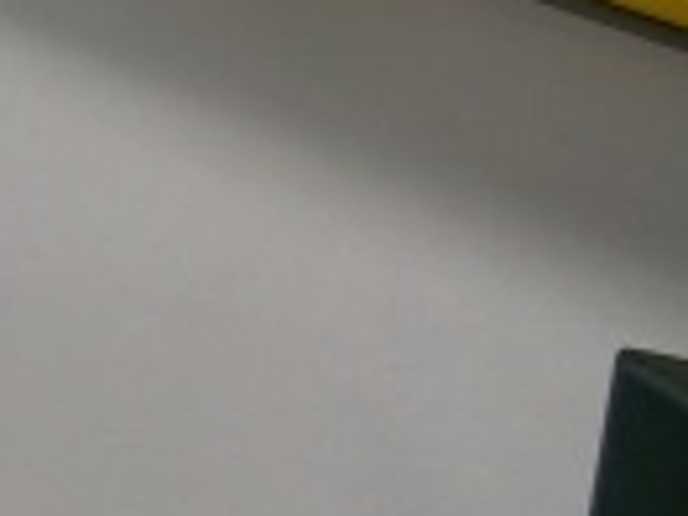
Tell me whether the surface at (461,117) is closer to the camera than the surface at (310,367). no
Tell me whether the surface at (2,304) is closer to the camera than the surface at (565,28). yes
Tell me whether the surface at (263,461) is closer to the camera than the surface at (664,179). yes
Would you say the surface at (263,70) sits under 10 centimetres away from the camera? no
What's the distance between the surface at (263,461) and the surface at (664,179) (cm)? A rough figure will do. ~11 centimetres
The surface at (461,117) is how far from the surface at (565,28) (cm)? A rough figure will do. ~4 centimetres
